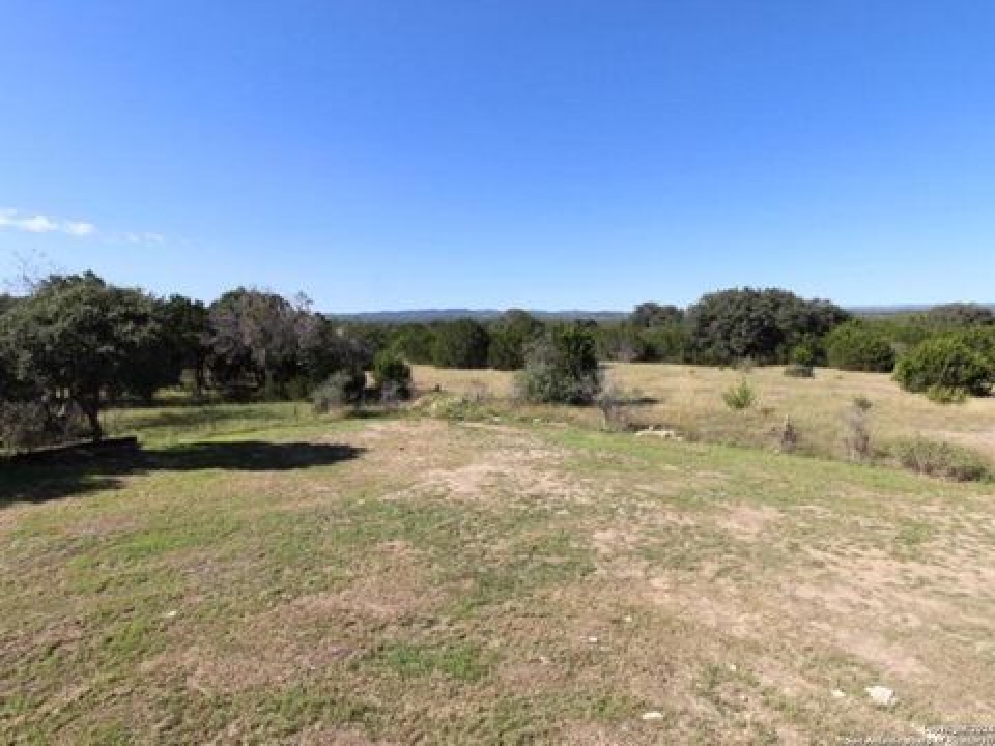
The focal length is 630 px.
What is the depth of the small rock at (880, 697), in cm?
408.6
